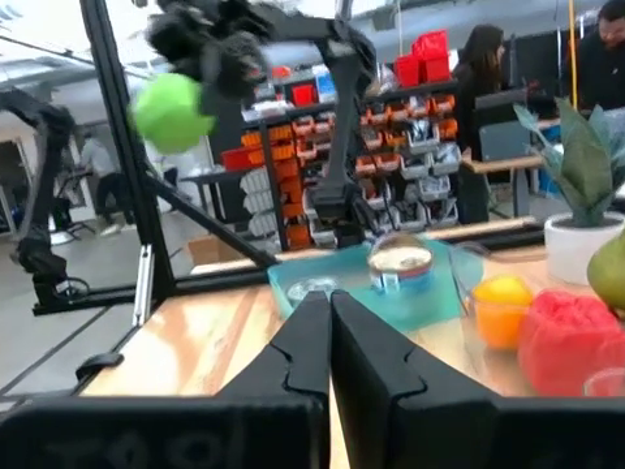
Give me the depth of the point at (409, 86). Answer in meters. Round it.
2.12m
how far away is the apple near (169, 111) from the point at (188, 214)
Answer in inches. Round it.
14in
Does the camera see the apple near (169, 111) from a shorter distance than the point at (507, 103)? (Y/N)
Y
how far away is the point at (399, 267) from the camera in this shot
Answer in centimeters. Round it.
53cm
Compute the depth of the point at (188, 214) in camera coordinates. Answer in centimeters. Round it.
76cm
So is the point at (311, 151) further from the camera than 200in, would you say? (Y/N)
N
